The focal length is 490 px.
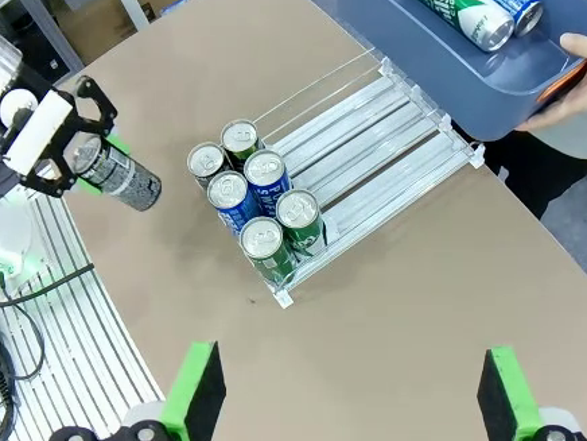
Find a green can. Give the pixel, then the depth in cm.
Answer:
(455, 0), 48.3 cm

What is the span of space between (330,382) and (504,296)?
0.27m

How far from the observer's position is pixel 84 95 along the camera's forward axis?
48.7 cm

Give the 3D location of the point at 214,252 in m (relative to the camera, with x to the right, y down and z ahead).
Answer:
(-0.119, 0.048, 0.724)

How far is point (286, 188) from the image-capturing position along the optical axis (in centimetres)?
62.0

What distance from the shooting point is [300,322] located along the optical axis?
2.175 feet

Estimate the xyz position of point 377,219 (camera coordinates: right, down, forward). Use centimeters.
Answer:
(12.2, -0.2, 69.7)

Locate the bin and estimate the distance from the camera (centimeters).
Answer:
(494, 89), 40.5 centimeters

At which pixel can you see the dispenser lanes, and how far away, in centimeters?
[377,128], 75.6 centimeters

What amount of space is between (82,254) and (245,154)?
46.9 centimetres

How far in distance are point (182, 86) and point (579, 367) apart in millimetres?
809

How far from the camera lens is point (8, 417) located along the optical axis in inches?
31.33

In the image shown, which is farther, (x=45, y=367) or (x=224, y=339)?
(x=45, y=367)

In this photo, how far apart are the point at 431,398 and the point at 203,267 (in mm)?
377

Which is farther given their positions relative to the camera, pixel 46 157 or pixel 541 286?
pixel 541 286

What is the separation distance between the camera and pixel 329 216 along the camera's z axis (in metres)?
0.71

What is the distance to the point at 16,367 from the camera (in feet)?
2.78

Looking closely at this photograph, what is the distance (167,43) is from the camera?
91.3 cm

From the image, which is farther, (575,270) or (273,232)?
(575,270)

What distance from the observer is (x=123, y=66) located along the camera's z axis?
35.84 inches
